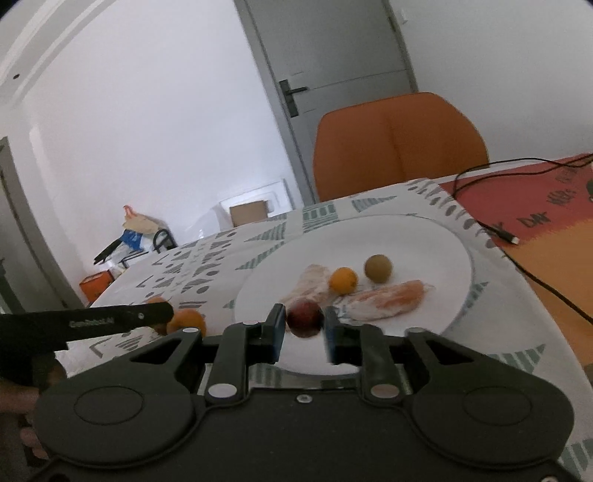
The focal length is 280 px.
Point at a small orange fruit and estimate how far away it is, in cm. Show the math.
Location: (343, 281)
Edges: (336, 295), (350, 268)
Span in the image = sqrt((350 - 336)^2 + (295 - 268)^2) = 30 px
Physical span ≈ 2.6 cm
Depth = focal length * physical span / span in the image = 280 * 2.6 / 30 = 24.3 cm
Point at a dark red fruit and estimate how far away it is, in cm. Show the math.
Location: (305, 323)
Edges: (304, 300), (304, 337)
Span in the image = 337 - 300 = 37 px
Physical span ≈ 1.7 cm
Depth = focal length * physical span / span in the image = 280 * 1.7 / 37 = 12.9 cm
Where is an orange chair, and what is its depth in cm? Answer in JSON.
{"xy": [400, 145], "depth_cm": 67.4}
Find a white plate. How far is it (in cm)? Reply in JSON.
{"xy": [426, 237], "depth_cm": 24.1}
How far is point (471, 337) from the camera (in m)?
0.164
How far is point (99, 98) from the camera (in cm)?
137.0
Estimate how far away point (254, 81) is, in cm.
138.5
